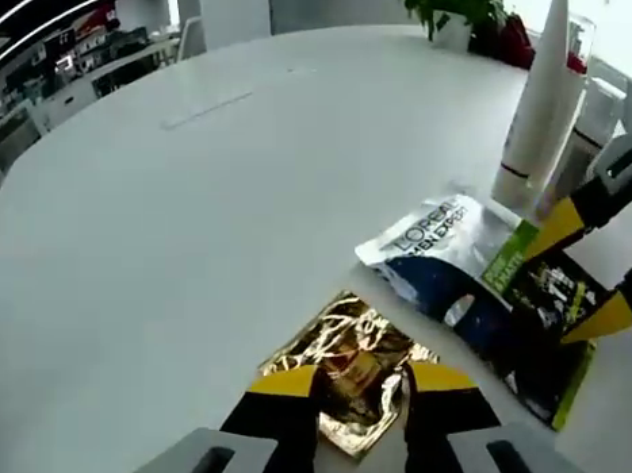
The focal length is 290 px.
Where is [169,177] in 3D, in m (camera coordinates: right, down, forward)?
(-0.142, -0.056, 0.247)

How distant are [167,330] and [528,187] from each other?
26.1cm

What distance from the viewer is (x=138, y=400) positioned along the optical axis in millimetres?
113

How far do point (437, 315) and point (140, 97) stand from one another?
677mm

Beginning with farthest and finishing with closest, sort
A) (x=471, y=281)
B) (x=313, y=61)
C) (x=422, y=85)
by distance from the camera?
(x=313, y=61) > (x=422, y=85) > (x=471, y=281)

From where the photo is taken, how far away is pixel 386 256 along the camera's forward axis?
163 mm

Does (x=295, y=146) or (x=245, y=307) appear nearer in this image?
(x=245, y=307)

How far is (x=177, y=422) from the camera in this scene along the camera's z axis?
0.11m

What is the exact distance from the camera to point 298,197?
210mm

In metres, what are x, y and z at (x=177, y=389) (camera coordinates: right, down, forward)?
(-0.072, 0.077, 0.119)

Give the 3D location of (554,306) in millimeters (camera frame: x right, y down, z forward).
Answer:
(143, 43, 126)

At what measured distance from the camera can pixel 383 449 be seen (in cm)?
9.6

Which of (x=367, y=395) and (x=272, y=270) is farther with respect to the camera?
(x=272, y=270)

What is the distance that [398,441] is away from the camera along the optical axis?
9.8cm

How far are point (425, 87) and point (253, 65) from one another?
0.37 metres

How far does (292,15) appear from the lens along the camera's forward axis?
2.59 metres

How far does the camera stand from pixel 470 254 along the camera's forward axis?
0.515ft

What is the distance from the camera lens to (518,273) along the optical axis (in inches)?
5.67

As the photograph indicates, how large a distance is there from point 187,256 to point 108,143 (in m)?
0.32

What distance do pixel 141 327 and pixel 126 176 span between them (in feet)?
0.65

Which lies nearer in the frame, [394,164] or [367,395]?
[367,395]

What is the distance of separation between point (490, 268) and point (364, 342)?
0.291 ft

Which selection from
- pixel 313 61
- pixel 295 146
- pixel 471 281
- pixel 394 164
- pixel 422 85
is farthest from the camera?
pixel 313 61
